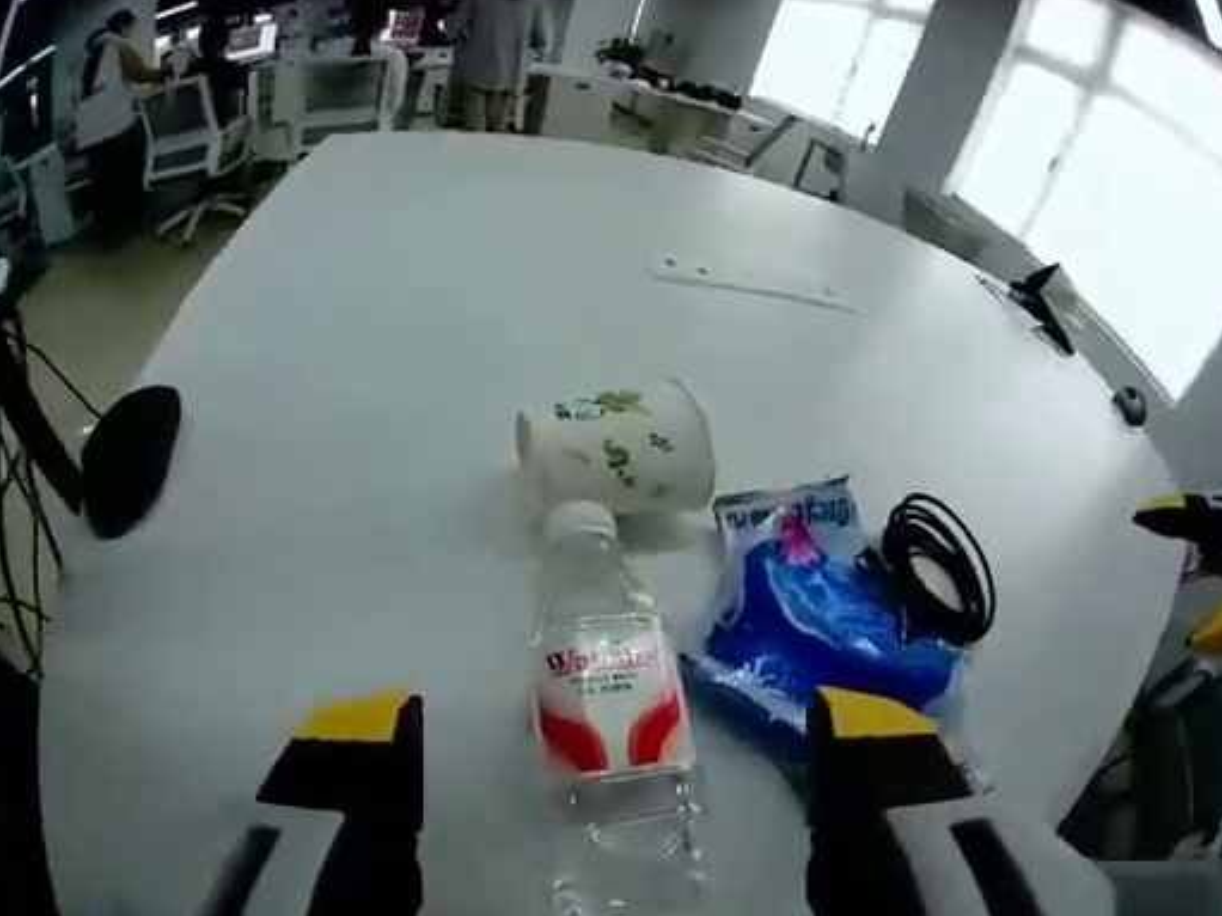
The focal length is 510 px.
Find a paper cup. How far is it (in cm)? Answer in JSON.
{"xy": [625, 448], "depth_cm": 22.3}
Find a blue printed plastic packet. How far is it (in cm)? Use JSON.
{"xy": [809, 620], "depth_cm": 20.5}
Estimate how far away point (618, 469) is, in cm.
22.2
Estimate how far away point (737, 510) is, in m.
0.26
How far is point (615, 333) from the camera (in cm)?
38.2
